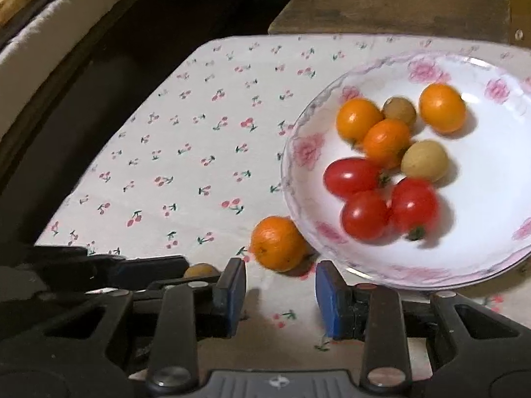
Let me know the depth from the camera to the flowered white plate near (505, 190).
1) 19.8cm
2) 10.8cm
1) 19.8cm
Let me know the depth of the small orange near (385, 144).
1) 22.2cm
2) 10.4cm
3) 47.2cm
1) 22.2cm
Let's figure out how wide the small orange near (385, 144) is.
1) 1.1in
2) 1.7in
1) 1.1in
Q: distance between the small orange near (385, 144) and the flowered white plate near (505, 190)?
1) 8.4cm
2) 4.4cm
1) 8.4cm
